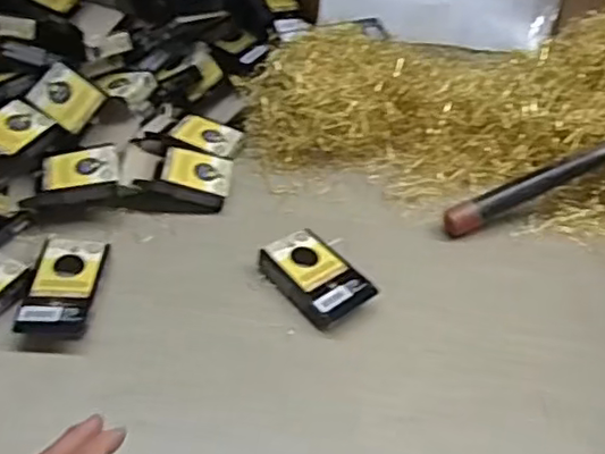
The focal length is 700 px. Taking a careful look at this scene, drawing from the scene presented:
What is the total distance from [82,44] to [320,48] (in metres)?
0.236

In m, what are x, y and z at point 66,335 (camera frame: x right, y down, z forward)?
(-0.182, 0.084, 0.546)

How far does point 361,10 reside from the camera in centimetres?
106.4

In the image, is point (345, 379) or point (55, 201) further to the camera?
point (55, 201)

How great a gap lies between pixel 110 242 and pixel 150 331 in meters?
0.104

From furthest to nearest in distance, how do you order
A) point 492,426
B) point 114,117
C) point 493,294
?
point 114,117, point 493,294, point 492,426

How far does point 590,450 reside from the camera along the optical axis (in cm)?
49.4

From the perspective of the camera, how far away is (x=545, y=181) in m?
0.658

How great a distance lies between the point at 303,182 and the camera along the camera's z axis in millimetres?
702

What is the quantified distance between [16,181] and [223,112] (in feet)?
0.742

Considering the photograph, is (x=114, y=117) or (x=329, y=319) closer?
(x=329, y=319)

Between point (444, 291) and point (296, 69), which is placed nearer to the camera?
point (444, 291)

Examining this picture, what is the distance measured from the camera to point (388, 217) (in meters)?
0.675

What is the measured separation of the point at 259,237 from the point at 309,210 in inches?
2.35

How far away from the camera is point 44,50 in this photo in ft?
2.275

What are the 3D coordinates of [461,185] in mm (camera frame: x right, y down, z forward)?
(163, -42, 710)

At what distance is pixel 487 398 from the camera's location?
0.529 m

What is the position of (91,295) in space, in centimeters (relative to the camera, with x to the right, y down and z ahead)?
(-16.8, 5.5, 56.4)

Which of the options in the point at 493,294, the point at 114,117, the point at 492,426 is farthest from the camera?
the point at 114,117

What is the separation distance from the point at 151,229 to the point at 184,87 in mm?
196

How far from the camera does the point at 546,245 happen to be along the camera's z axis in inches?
25.75

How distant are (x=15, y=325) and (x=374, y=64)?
0.426 meters

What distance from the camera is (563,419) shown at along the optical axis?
512mm
